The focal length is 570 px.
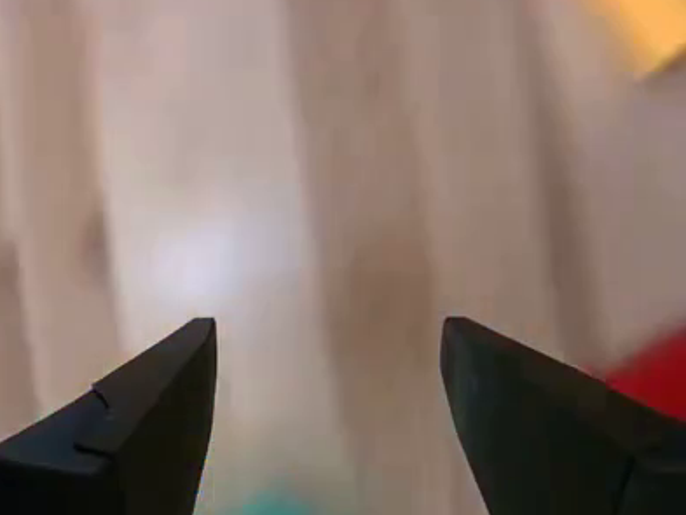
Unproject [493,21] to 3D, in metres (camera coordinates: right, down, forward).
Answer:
(0.059, -0.094, 0.232)

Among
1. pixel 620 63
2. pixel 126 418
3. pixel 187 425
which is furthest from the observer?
pixel 620 63

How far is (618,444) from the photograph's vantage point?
0.066 m

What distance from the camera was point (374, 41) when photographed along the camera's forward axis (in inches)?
9.15

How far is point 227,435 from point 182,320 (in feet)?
0.170

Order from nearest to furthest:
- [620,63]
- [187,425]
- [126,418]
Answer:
[126,418]
[187,425]
[620,63]

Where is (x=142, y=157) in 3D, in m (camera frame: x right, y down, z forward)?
(-0.086, -0.043, 0.233)

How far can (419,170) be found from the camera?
23.2cm

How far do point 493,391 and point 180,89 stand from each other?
0.194 metres

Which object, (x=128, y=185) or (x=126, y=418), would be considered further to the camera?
(x=128, y=185)

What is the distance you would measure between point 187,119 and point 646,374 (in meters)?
0.208

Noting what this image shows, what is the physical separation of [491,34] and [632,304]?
0.391 feet

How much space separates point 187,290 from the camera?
0.766 feet

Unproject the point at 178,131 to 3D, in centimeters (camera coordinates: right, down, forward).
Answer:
(-7.0, -5.3, 23.3)

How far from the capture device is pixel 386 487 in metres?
0.233

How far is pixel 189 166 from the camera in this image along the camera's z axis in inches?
9.18

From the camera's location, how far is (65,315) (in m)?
0.234

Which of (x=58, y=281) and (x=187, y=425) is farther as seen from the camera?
(x=58, y=281)

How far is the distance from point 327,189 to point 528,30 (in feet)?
0.330

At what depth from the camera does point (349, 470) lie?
0.233m

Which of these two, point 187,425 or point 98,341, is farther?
point 98,341

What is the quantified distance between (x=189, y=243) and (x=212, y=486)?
103 millimetres

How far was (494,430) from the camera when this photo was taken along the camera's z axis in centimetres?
8.9
